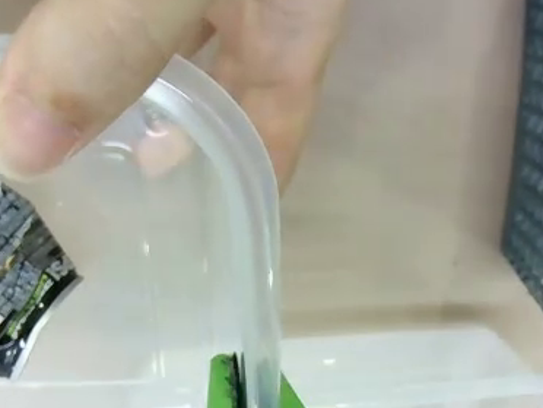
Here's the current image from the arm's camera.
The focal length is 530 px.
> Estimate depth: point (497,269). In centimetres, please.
about 39 centimetres
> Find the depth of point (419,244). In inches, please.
about 15 inches
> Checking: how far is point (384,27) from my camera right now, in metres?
about 0.31 metres
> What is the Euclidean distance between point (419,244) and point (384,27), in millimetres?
about 154 millimetres
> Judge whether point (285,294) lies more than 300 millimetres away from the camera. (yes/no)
yes
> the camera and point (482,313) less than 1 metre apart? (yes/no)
yes
